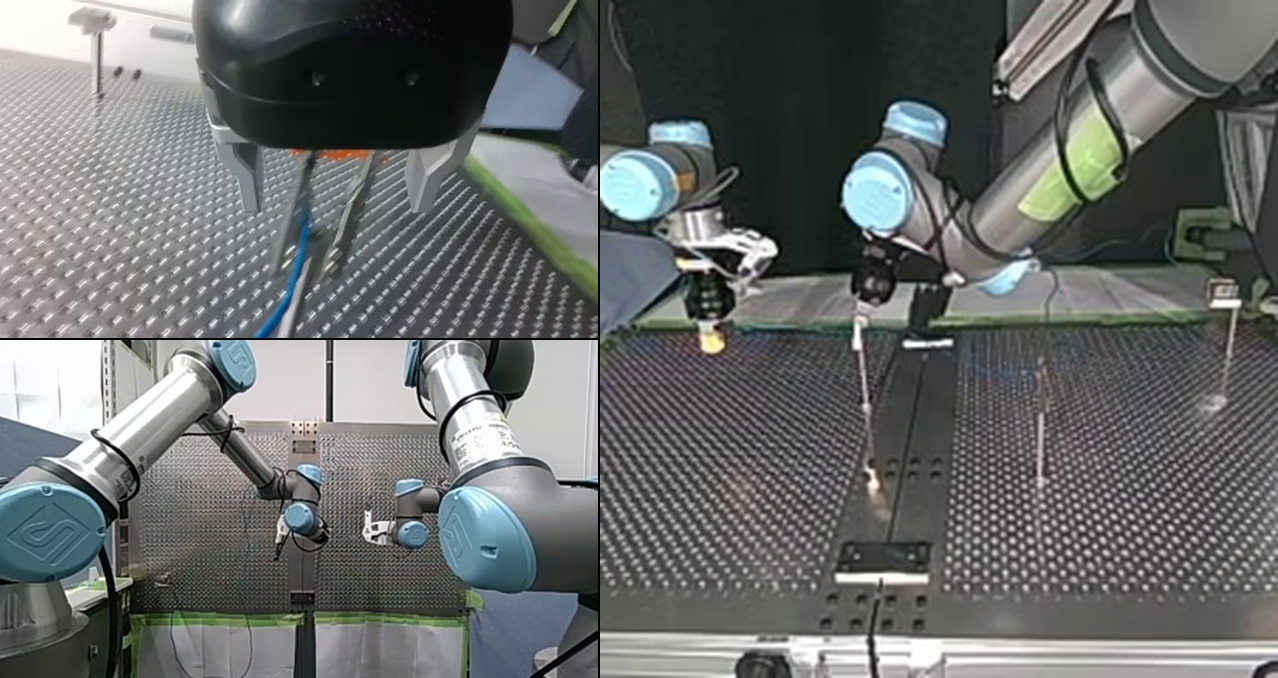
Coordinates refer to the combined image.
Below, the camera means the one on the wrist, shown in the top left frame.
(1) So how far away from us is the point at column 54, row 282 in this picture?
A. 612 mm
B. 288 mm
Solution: B.
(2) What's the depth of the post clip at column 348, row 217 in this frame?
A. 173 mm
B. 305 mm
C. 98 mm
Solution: A.
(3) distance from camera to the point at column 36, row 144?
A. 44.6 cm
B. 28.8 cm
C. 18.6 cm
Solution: A.
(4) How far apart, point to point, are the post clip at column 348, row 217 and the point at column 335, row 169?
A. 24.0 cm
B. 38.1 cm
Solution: B.
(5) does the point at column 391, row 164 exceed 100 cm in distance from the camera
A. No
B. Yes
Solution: A.
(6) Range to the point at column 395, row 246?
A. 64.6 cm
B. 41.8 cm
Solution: B.
